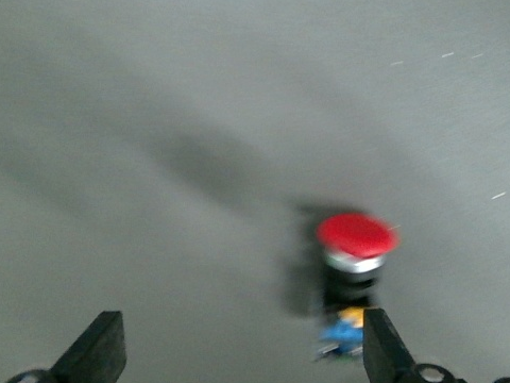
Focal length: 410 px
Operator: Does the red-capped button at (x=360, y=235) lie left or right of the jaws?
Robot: right
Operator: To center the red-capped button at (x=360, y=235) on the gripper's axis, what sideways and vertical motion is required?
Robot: 5.7 centimeters to the right, 3.0 centimeters up
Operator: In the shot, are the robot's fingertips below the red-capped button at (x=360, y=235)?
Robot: yes
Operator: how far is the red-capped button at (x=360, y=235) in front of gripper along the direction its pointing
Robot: 5.2 centimeters
